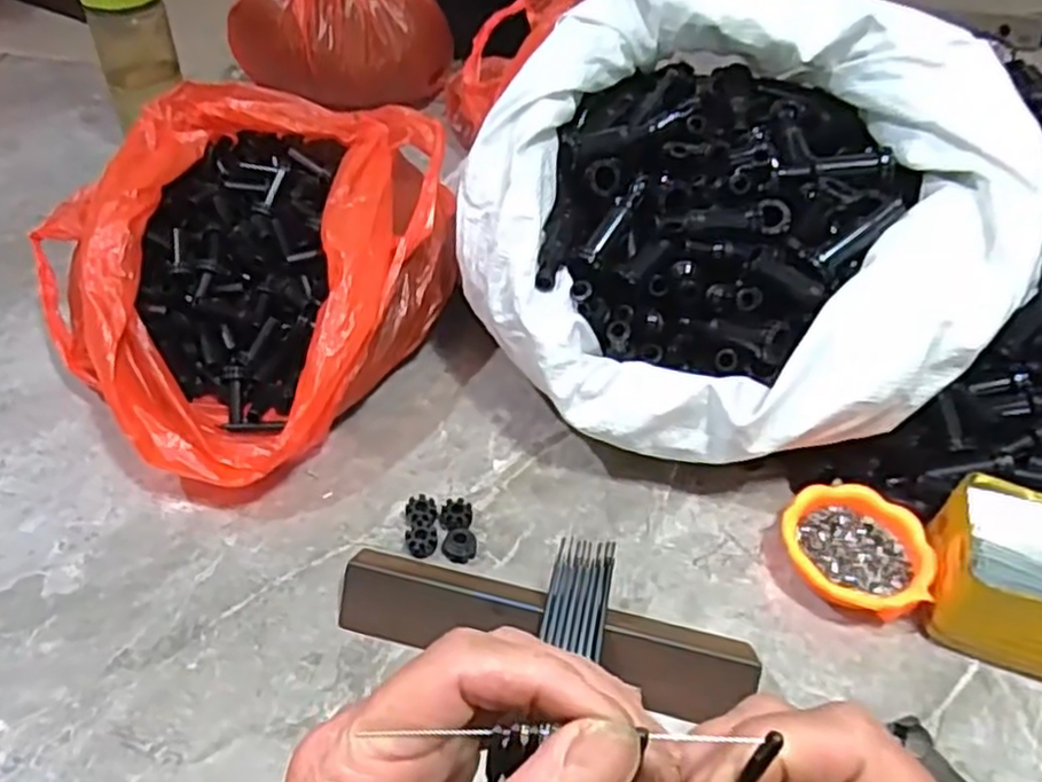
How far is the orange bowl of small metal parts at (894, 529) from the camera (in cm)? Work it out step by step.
Endpoints: (785, 552), (936, 553)
True size ≈ 8.4 cm
Size in the image = √((936 - 785)² + (553 - 552)²) = 151 px
Focal length ≈ 800 px
Distance from the camera = focal length × true size / size in the image = 800 × 8.4 / 151 = 44.5 cm
